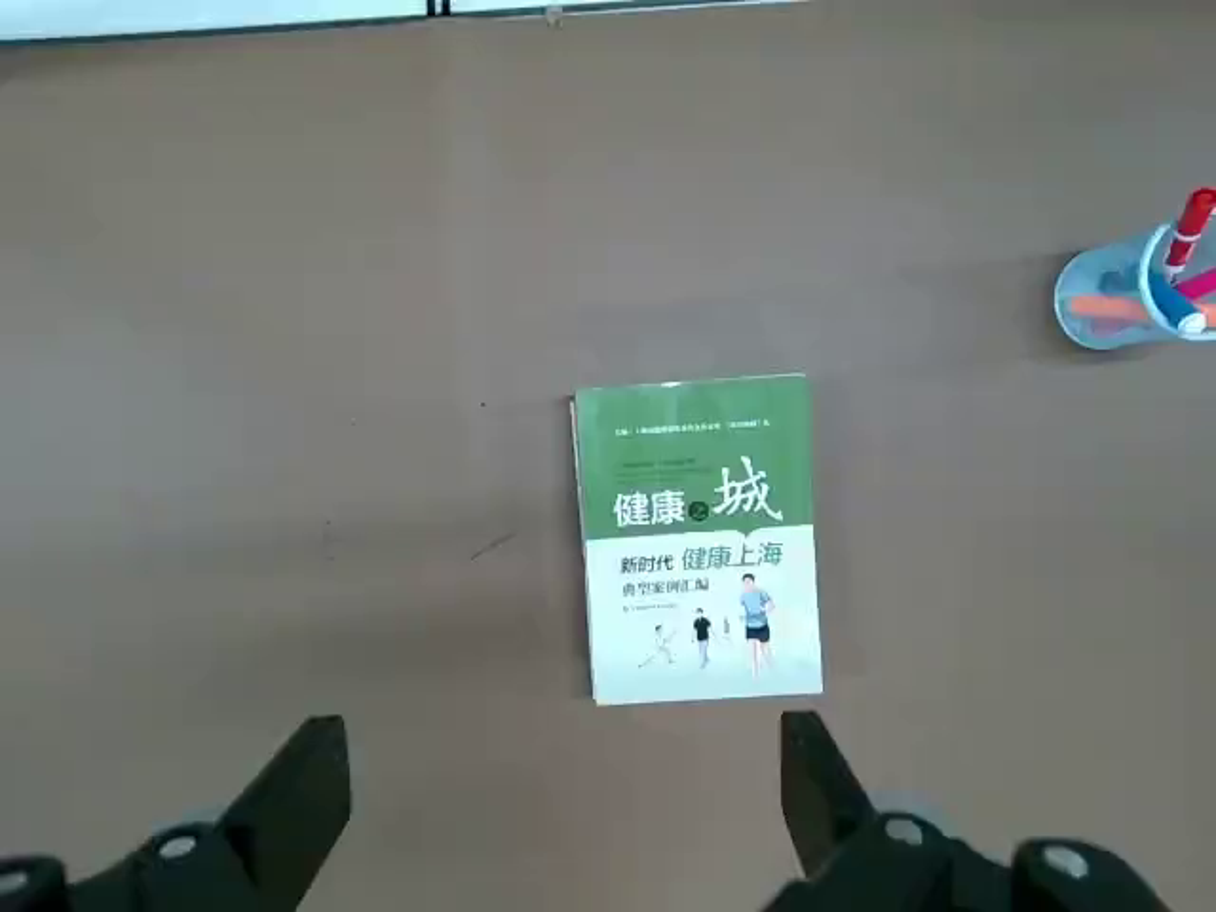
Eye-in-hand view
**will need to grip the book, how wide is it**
Measured across, the book comes to 17.2cm.

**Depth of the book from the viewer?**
Judging by eye, the book is 55.0cm from the camera.

